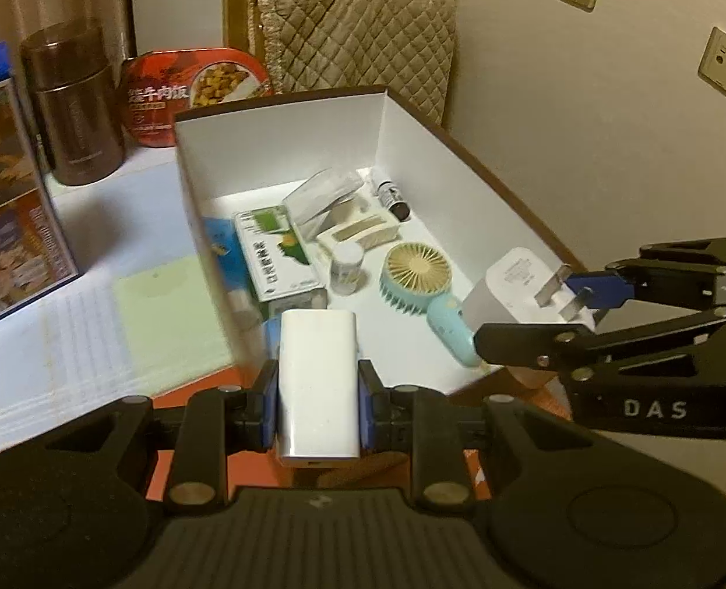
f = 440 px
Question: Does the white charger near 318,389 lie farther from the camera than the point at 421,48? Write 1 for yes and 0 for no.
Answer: 0

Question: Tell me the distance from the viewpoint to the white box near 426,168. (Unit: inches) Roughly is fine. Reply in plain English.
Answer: In this image, the depth of the white box near 426,168 is roughly 17 inches.

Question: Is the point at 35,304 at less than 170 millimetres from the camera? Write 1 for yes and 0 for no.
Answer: 0

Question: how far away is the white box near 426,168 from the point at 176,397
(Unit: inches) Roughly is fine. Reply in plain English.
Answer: The estimated distance from the white box near 426,168 to the point at 176,397 is 13 inches.

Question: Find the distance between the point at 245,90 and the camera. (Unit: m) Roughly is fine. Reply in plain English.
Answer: The camera sees the point at 245,90 at a depth of 0.49 metres.

